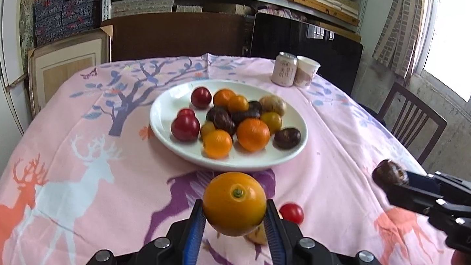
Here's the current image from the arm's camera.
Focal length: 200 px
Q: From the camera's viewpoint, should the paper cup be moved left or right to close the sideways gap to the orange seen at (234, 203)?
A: Left
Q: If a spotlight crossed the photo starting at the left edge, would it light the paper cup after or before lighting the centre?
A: After
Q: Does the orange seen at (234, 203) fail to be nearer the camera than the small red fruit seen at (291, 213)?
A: No
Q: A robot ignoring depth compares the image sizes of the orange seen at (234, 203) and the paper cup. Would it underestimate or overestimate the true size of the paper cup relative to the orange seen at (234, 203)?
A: Underestimate
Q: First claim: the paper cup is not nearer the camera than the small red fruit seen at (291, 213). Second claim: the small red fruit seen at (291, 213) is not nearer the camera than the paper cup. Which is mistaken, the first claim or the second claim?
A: The second claim
